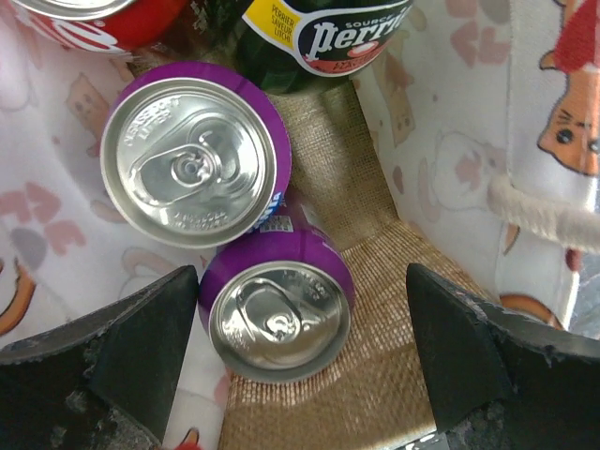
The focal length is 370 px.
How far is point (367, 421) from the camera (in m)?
0.115
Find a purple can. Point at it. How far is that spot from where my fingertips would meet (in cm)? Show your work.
Where the fingertips would meet: at (299, 271), depth ~ 14.9 cm
Purple can: at (276, 304), depth ~ 13.0 cm
Forward = object depth - fingertip depth = 13.0 - 14.9 = -1.9 cm
Right of the fingertips ~ -0.8 cm
Down from the fingertips ~ 0.9 cm
Total distance = sqrt(forward**2 + right**2 + down**2) = sqrt((-1.9)**2 + (-0.8)**2 + 0.9**2) = 2.2 cm
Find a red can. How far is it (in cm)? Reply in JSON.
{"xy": [113, 27], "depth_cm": 10.1}
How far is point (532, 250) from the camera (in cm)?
11.1
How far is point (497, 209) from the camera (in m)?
0.125
